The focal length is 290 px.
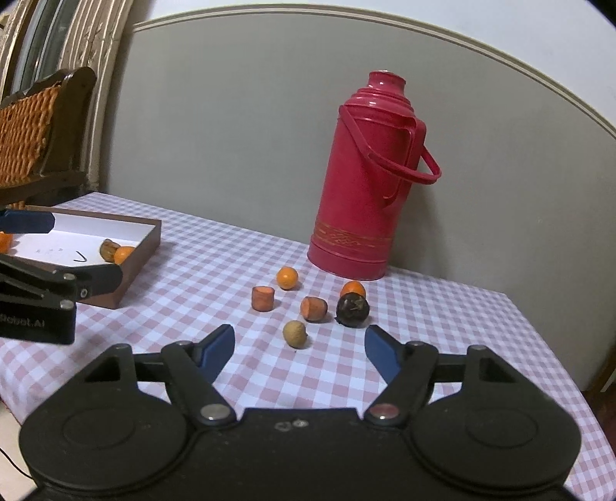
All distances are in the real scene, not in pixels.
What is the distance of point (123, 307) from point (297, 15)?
2.247ft

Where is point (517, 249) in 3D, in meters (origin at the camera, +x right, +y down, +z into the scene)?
(0.507, -0.026, 0.538)

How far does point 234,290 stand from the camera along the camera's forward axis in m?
0.382

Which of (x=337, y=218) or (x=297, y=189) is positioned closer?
(x=337, y=218)

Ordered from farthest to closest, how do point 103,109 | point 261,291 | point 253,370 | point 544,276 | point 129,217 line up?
point 103,109 → point 544,276 → point 129,217 → point 261,291 → point 253,370

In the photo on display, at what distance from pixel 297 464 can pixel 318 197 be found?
0.603m

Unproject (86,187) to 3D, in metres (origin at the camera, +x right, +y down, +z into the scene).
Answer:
(-0.672, -0.228, 0.684)

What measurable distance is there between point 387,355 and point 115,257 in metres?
0.375

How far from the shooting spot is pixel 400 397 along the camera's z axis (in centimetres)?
6.3

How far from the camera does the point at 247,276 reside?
0.428m

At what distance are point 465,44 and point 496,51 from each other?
3.23 inches

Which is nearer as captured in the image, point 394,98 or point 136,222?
point 394,98

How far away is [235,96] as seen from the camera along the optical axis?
0.582 m

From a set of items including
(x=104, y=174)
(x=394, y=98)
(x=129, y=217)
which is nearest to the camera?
(x=394, y=98)

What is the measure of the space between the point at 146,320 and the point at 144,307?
2.4 centimetres

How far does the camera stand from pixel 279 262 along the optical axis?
0.502 m

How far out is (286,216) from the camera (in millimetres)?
647

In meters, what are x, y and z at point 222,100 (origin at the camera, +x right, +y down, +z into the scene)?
(-0.193, -0.385, 0.591)

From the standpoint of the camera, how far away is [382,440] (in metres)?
0.048

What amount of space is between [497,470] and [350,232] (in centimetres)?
45.0

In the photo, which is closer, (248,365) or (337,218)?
(248,365)

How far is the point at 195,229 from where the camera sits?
0.568 m

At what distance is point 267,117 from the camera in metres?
0.584
